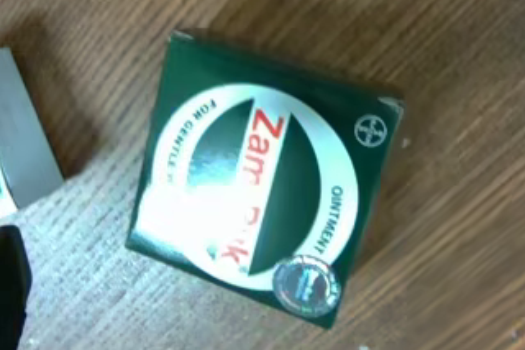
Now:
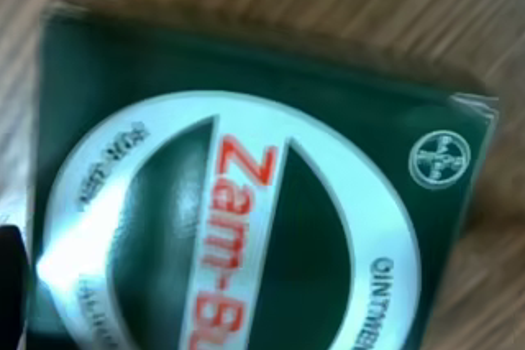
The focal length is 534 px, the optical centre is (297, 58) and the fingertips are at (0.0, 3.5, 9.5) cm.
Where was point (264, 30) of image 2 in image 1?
[287, 57]
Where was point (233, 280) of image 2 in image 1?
[255, 192]
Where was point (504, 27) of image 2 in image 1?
[430, 67]
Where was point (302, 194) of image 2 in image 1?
[295, 144]
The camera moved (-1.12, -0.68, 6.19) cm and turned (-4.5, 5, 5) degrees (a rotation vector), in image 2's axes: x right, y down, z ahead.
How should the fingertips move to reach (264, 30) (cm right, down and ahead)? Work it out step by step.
Same point in image 1: (287, 57)
Lens distortion: small
Without the rotation = (287, 57) rotated by (4.5, -5, -5) degrees = (238, 18)
Shift in x = 238 − 264 = -26 px
Pixels from centre = 238 − 297 = -59 px
Depth = (focal length × move right − pixels from centre × move ahead) ÷ shift = (534 × (-1.12) − (-59) × 6.19) ÷ (-26) = (-598.08 − (-365.21)) ÷ (-26) = -232.87 ÷ (-26) = 9.0 cm
Right of the camera = (x − centre x) × depth ÷ focal length = (264 − 297) × 9.0 ÷ 534 = -0.6 cm
Down from the camera = (y − centre y) × depth ÷ focal length = (30 − 58) × 9.0 ÷ 534 = -0.5 cm
From the fingertips = (right, down, depth) − fingertips = (-0.6, -0.5, 9.0) − (0.0, 3.5, 9.5) = (-0.6, -4.0, -0.5) cm
Would closing now pinch that exact spot? no
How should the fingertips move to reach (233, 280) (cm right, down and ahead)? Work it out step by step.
Same point in image 1: (255, 192)
Lens distortion: small
Without the rotation = (255, 192) rotated by (4.5, -5, -5) degrees = (219, 154)
Shift in y = 154 − 280 = -126 px
Pixels from centre = 154 − 58 = 96 px
Depth = (focal length × move down − pixels from centre × move ahead) ÷ shift = (534 × (-0.68) − 96 × 6.19) ÷ (-126) = (-363.12 − 594.24) ÷ (-126) = -957.36 ÷ (-126) = 7.6 cm
Right of the camera = (x − centre x) × depth ÷ focal length = (233 − 297) × 7.6 ÷ 534 = -0.9 cm
Down from the camera = (y − centre y) × depth ÷ focal length = (280 − 58) × 7.6 ÷ 534 = 3.2 cm
From the fingertips = (right, down, depth) − fingertips = (-0.9, 3.2, 7.6) − (0.0, 3.5, 9.5) = (-0.9, -0.3, -1.9) cm
Would closing now pinch that exact spot? maybe
